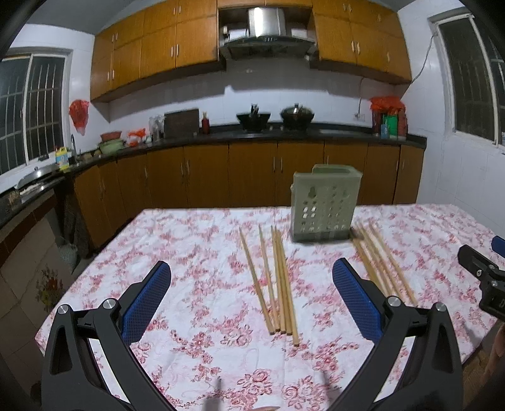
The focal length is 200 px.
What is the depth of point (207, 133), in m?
1.851
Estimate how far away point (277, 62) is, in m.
1.639
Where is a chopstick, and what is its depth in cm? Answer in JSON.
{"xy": [244, 244], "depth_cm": 39.1}
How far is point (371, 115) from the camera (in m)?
1.767
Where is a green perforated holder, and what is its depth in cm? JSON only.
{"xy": [323, 194], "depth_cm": 34.3}
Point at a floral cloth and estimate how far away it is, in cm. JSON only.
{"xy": [207, 333], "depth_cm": 20.6}
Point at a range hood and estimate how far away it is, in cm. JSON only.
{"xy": [265, 37], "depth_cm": 118.2}
